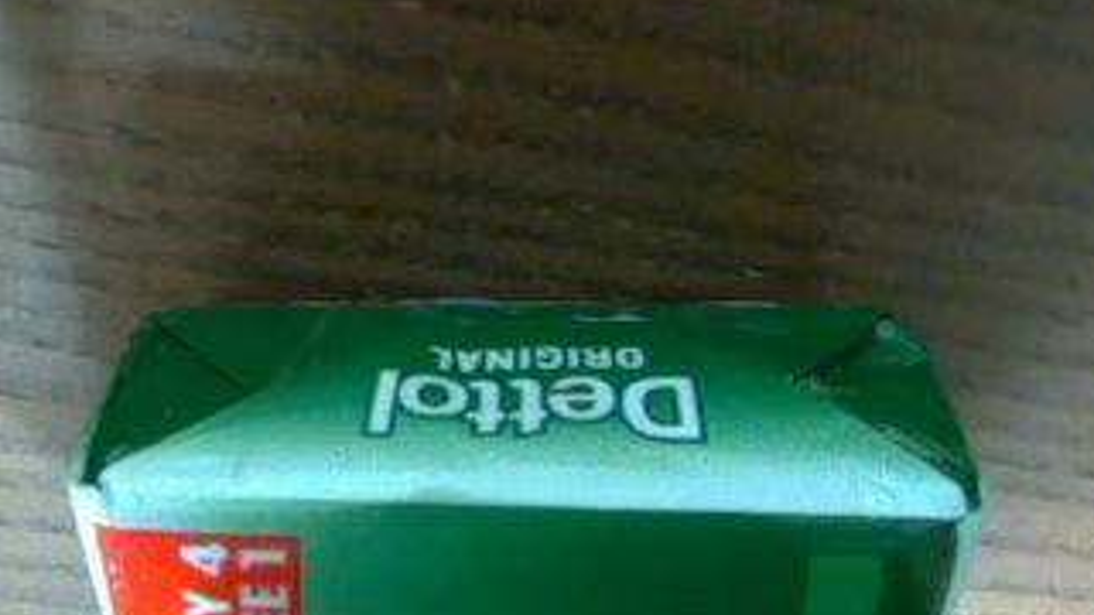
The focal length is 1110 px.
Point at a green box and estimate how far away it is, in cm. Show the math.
Location: (531, 548)
Endpoints: (100, 594), (955, 594)
Apparent span = 955 - 100 = 855 px
True span ≈ 5.1 cm
Distance from the camera = focal length × true span / apparent span = 1110 × 5.1 / 855 = 6.6 cm
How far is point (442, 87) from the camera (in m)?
0.078
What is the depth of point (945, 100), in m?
0.078
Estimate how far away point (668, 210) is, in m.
0.083
